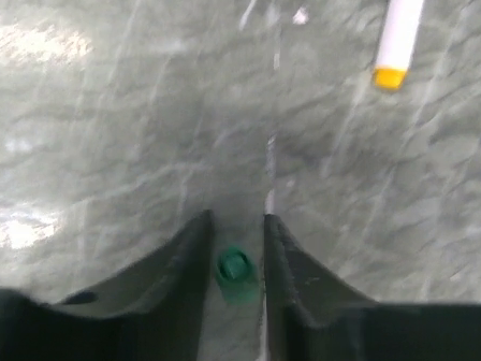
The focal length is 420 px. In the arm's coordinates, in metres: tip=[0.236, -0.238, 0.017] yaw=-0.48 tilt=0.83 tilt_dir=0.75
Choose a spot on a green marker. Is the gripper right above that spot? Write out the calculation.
Green marker: at (236, 272)
Where the gripper would land: (230, 218)
Error right in the picture ≈ 0.001 m
Error up in the picture ≈ -0.020 m
Picture right, in the arm's axes = (cos(yaw), sin(yaw)) = (cos(-0.48), sin(-0.48)) = (0.887, -0.462)
Picture up, in the arm's axes = (-sin(yaw), cos(yaw)) = (0.462, 0.887)
Move = error right × picture right + error up × picture up = 0.001 × (0.887, -0.462) + (-0.020) × (0.462, 0.887) = (-0.008, -0.018) m
New position = tip + move = (0.236, -0.238) + (-0.008, -0.018) = (0.228, -0.256) m
Length of the move = √((-0.008)² + (-0.018)²) = 0.01970 m
Lined up (within 0.02 m)? 0.01970 < 0.02, so yes
